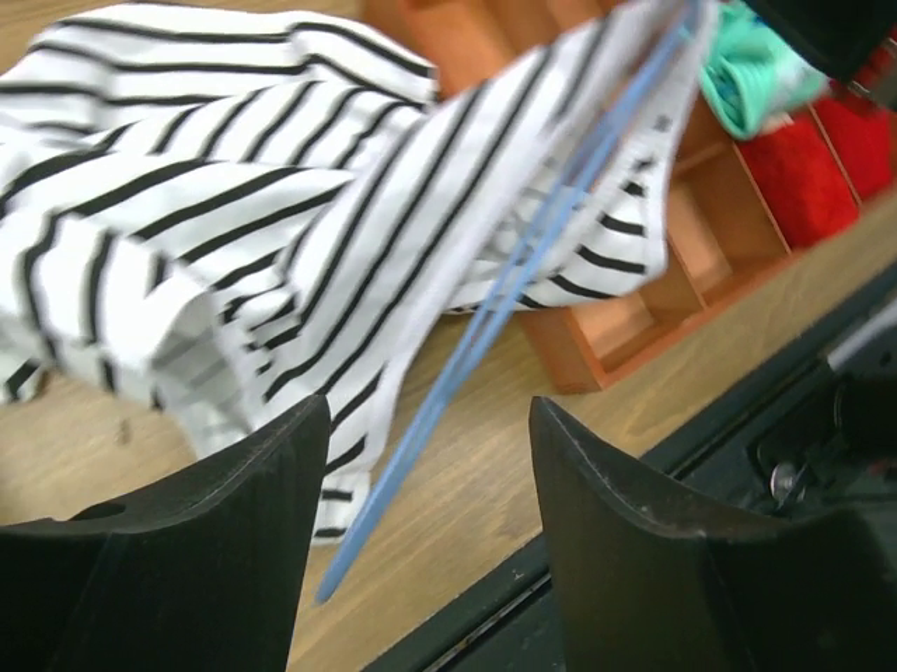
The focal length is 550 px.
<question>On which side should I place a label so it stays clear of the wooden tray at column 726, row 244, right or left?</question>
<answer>Left</answer>
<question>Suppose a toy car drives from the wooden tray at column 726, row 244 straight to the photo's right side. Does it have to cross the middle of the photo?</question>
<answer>No</answer>
